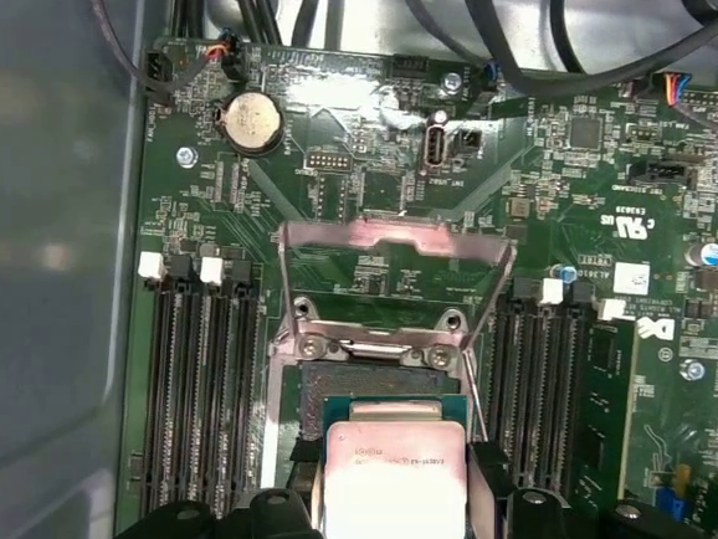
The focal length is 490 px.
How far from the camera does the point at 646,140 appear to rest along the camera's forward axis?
0.183 metres

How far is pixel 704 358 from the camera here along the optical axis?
0.602ft

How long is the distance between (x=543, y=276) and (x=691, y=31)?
0.397 ft

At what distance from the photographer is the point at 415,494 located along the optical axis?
14.2 centimetres

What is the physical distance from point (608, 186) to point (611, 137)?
0.74 inches

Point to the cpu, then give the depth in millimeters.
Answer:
(394, 477), 142 millimeters

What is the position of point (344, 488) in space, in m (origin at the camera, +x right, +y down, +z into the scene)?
(-0.004, 0.064, 0.142)

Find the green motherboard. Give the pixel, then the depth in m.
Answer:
(343, 168), 0.183 m

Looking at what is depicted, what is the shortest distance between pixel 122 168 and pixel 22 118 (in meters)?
0.052

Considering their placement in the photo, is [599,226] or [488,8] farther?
[599,226]

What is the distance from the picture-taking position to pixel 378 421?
145 millimetres

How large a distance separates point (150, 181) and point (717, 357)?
22.4cm

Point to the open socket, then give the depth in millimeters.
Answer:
(367, 376), 179 millimeters

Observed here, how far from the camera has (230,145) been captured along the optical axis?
0.598 ft

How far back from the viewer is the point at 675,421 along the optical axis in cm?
18.3

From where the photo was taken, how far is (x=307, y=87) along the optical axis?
18.2cm

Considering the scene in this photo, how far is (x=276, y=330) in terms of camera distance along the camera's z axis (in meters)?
0.182

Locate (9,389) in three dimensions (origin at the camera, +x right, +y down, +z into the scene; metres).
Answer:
(-0.088, 0.030, 0.124)

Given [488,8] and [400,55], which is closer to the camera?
[488,8]

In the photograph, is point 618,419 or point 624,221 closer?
point 618,419
